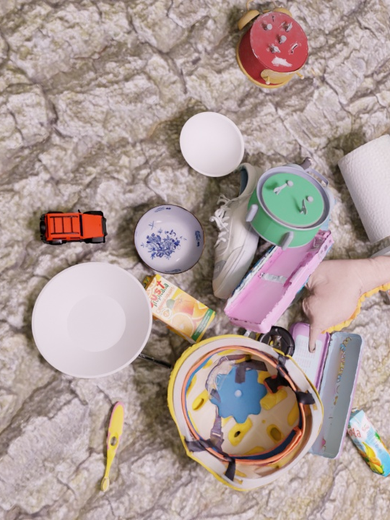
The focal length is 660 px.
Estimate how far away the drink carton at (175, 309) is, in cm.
106.1
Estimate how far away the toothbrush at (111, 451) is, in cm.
101.3
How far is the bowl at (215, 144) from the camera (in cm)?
111.6
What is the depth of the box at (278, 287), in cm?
107.7
